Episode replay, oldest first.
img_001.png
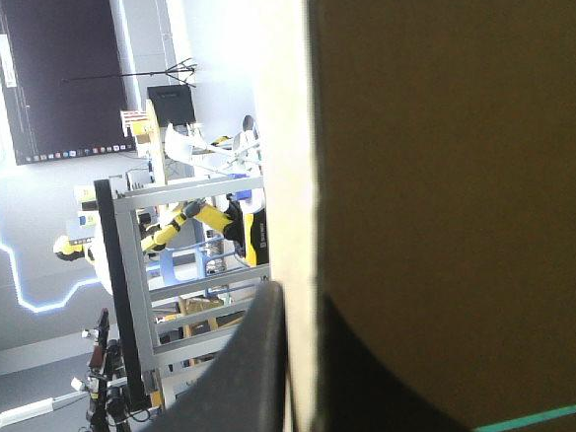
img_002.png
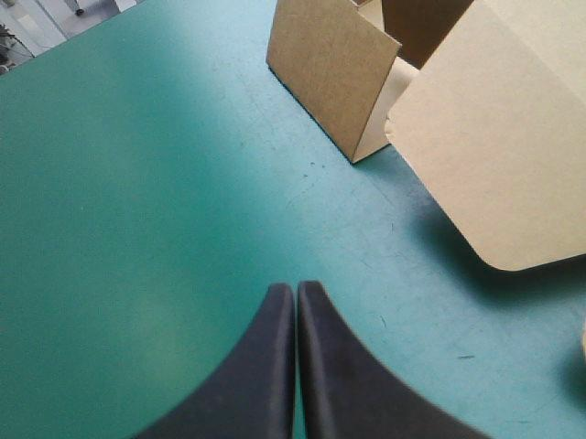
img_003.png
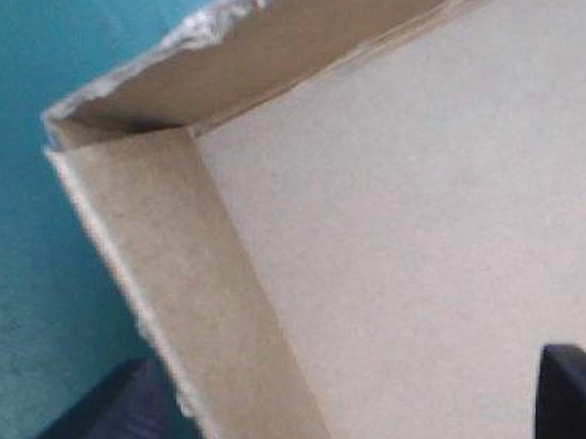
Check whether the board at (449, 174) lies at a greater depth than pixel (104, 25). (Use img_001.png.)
No.

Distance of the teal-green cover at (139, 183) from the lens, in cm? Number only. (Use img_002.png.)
44

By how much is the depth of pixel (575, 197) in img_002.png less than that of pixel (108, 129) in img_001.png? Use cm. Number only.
385

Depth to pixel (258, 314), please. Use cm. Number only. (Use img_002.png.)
10

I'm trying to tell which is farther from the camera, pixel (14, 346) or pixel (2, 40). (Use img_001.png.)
pixel (14, 346)

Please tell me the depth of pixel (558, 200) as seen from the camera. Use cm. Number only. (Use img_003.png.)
24

